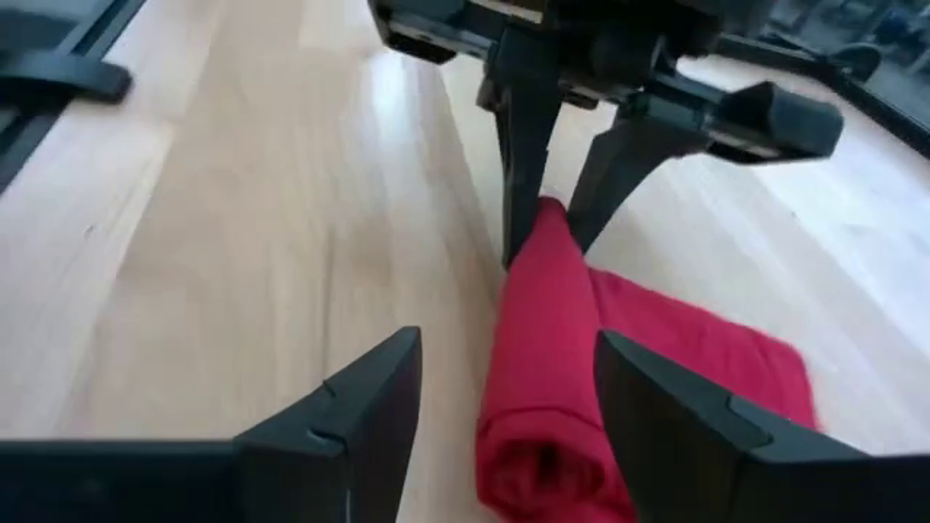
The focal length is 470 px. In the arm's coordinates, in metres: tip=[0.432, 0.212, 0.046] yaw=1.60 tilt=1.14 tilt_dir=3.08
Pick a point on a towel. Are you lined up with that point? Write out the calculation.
Towel: pixel (547, 474)
Spot straight below the gripper: (483, 405)
Offset right in the picture ~ 0.019 m
Offset up in the picture ~ -0.015 m
Picture right, in the arm's axes = (cos(yaw), sin(yaw)) = (cos(1.60), sin(1.60)) = (-0.029, 1.000)
Picture up, in the arm's axes = (-sin(yaw), cos(yaw)) = (-1.000, -0.029)
Move = offset right * picture right + offset up * picture up = 0.019 * (-0.029, 1.000) + (-0.015) * (-1.000, -0.029) = (0.014, 0.019) m
New position = tip + move = (0.432, 0.212) + (0.014, 0.019) = (0.446, 0.231) m
Distance to move = sqrt(0.014**2 + 0.019**2) = 0.024 m
Lined up (within 0.02 m)? 0.024 >= 0.02, so no
